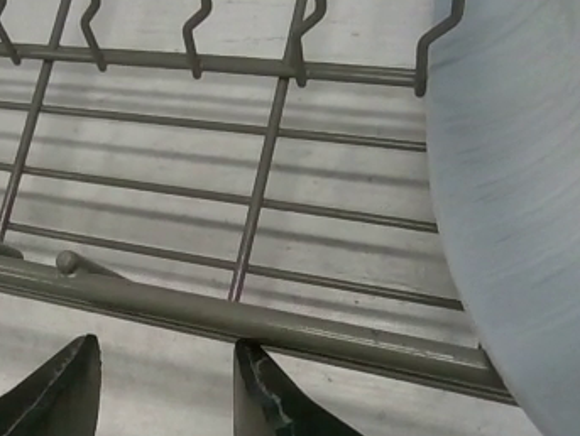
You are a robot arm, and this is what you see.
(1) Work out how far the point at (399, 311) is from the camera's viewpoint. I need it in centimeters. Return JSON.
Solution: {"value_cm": 26}
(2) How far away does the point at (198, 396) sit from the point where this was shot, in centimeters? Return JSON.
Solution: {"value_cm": 27}
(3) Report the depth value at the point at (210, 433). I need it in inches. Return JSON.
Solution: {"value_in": 10}
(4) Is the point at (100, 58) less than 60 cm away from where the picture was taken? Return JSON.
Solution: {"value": true}
